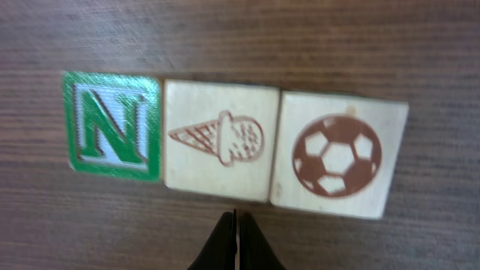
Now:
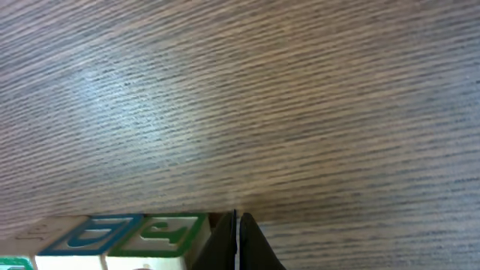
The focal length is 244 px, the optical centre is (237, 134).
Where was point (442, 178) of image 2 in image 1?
out of view
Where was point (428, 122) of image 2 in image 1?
out of view
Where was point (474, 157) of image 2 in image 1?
out of view
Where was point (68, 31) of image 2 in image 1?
out of view
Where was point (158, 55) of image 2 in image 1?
out of view
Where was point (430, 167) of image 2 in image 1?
out of view
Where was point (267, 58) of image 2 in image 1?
out of view
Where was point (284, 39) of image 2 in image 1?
out of view
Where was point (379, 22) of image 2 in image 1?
out of view
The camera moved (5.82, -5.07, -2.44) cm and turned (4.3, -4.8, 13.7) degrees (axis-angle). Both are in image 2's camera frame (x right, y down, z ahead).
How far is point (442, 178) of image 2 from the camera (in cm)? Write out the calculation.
Same point in image 1: out of view, so can't triangulate
Estimated depth: about 8.8 cm
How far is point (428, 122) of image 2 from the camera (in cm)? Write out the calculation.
Same point in image 1: out of view, so can't triangulate
Estimated depth: about 8.5 cm
